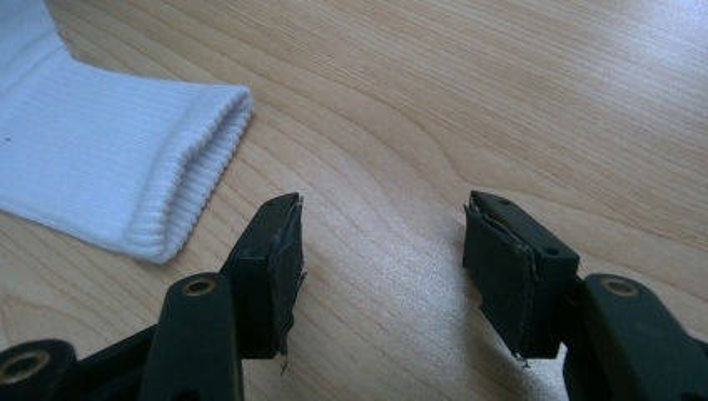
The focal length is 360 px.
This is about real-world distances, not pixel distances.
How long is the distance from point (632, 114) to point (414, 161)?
7.7 centimetres

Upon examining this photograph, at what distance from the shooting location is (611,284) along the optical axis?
0.064 m

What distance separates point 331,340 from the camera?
0.344 feet

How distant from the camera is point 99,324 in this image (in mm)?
115

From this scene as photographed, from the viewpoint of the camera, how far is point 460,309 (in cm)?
10.4

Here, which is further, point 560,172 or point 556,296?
point 560,172

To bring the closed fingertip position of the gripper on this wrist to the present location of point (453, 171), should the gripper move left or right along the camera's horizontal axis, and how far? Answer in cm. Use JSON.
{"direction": "right", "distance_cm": 2.5}

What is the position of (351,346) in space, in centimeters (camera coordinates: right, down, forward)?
(-0.1, 4.2, 10.3)

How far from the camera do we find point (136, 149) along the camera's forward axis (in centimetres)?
13.6

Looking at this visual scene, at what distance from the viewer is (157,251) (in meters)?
0.114

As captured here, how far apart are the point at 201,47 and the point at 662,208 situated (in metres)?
0.189

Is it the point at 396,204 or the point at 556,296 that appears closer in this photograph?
the point at 556,296

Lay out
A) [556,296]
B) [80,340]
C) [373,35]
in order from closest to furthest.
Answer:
1. [556,296]
2. [80,340]
3. [373,35]

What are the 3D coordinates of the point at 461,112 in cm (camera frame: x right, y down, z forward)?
(4.0, -3.2, 13.4)

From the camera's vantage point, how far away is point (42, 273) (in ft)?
0.410

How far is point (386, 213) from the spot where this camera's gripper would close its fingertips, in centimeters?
0.8

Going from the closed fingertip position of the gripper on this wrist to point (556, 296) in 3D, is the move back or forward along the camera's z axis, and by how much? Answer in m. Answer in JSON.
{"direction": "back", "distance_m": 0.045}

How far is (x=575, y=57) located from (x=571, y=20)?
0.067ft

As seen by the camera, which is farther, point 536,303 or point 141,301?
point 141,301

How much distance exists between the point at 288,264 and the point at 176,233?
0.060 metres

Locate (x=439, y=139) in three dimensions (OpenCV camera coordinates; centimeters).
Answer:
(3.1, -2.2, 13.0)

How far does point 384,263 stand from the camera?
0.113 m

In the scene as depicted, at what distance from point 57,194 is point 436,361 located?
0.144 m

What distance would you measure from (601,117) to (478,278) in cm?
7.9

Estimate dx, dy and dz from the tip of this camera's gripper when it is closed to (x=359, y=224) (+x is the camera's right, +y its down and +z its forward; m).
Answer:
(-0.007, 0.002, 0.007)

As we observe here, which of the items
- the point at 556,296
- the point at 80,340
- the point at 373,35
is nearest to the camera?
the point at 556,296

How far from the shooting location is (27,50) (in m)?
0.172
